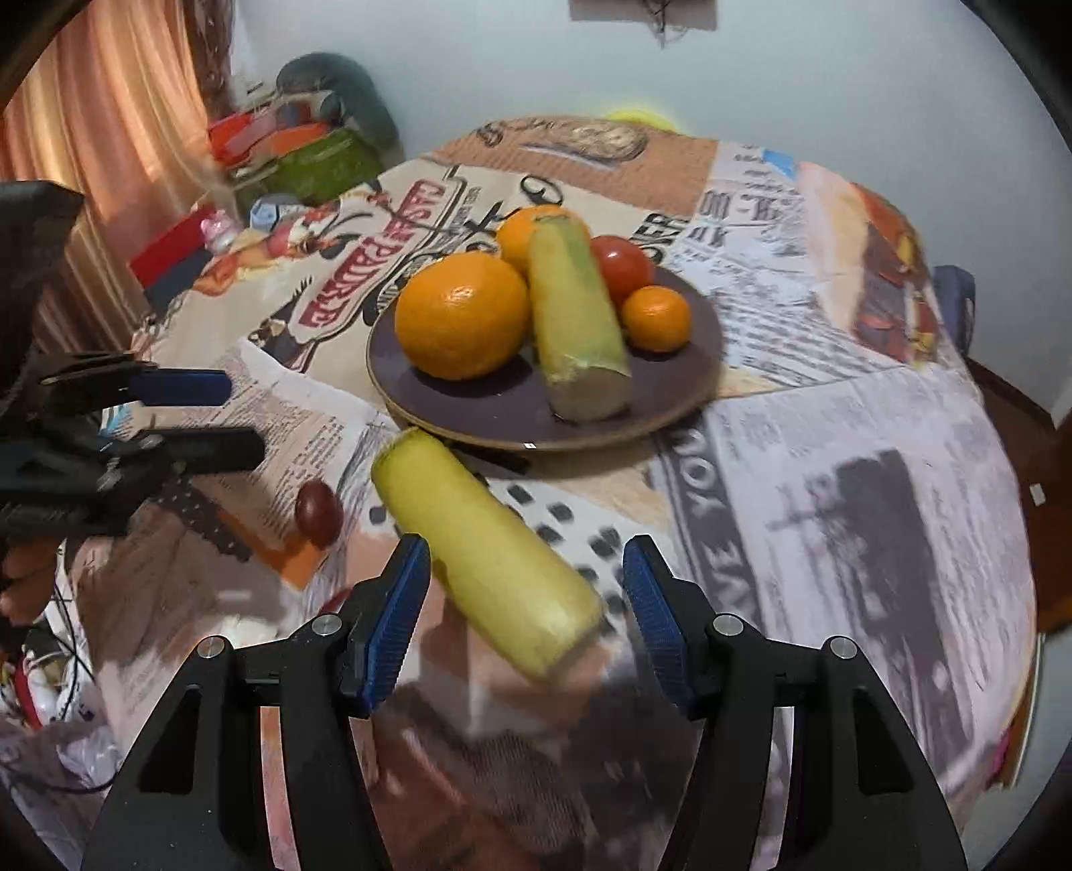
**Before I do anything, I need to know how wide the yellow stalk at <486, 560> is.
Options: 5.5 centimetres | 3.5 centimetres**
3.5 centimetres

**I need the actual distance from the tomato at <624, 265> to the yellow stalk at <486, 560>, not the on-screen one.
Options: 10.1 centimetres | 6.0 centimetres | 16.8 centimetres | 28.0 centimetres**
16.8 centimetres

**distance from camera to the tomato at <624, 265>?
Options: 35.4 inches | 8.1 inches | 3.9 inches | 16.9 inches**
8.1 inches

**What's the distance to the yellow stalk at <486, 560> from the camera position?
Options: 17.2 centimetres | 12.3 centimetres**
12.3 centimetres

